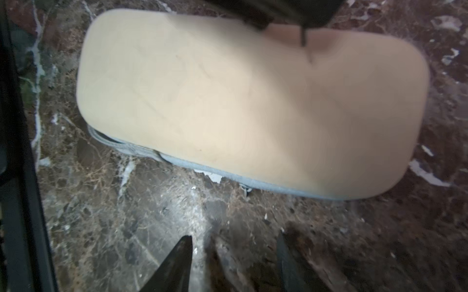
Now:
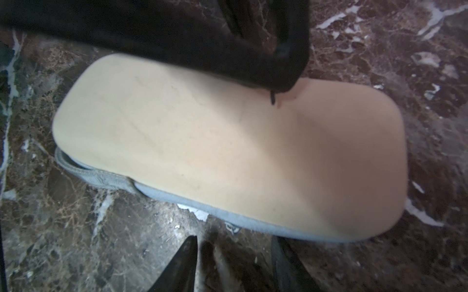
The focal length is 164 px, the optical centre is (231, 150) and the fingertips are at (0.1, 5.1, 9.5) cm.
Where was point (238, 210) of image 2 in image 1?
[251, 176]
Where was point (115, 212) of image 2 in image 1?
[137, 176]
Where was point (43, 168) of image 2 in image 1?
[71, 138]
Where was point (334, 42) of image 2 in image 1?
[349, 10]
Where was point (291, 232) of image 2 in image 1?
[297, 192]
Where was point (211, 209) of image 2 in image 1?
[227, 174]
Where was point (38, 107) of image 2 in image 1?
[63, 84]
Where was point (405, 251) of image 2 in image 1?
[409, 209]
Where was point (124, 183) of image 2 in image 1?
[152, 154]
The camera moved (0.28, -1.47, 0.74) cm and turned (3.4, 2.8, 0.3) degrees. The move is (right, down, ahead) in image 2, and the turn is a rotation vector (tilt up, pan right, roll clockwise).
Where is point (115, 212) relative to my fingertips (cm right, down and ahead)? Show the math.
Match in image 1: (137, 176)
Lens distortion: small
Without the rotation = (137, 176) rotated by (-3.4, -2.8, -0.3) degrees = (125, 188)
Parallax in y = 188 - 212 = -24 px
Pixels from centre = 188 - 150 = 38 px
Depth = (focal length * move down - pixels from centre * move ahead) / parallax = (164 * (-1.47) - 38 * 0.74) / (-24) = (-241.08 - 28.12) / (-24) = -269.2 / (-24) = 11.2 cm
Right of the camera: about -8.0 cm
Down from the camera: about 4.0 cm
From the fingertips = (right, down, depth) - fingertips = (-8.0, 4.0, 11.2) - (0.1, 5.1, 9.5) = (-8.1, -1.1, 1.7) cm
Between the fingers? no
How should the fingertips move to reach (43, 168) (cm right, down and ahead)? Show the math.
Match in image 1: (71, 138)
Lens distortion: small, but non-square pixels can throw off triangulation
Depth by eye: about 14.1 cm
Right of the camera: about -16.2 cm
Down from the camera: about 1.4 cm
From the fingertips = (right, down, depth) - fingertips = (-16.2, 1.4, 14.1) - (0.1, 5.1, 9.5) = (-16.3, -3.7, 4.6) cm
Between the fingers? no
